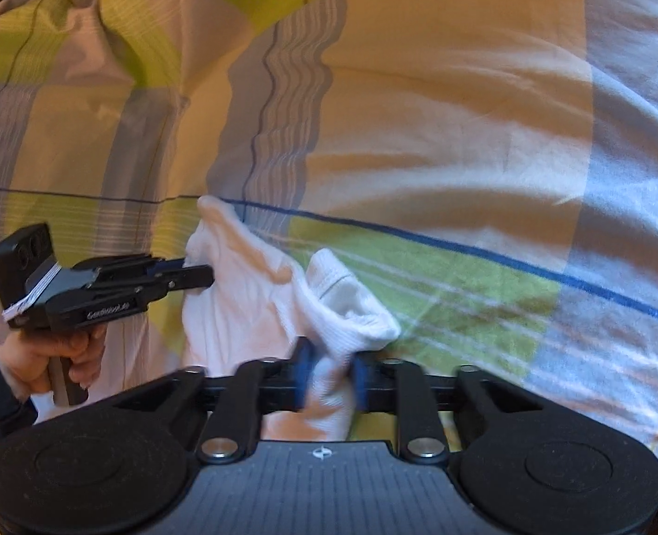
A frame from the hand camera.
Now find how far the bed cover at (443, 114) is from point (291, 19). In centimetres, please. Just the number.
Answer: 21.9
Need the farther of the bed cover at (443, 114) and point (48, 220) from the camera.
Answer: point (48, 220)
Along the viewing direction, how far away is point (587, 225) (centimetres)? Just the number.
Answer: 13.3
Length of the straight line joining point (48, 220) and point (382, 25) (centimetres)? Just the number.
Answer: 47.0
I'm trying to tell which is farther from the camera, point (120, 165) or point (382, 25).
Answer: point (120, 165)
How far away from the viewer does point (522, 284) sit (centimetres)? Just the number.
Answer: 15.9
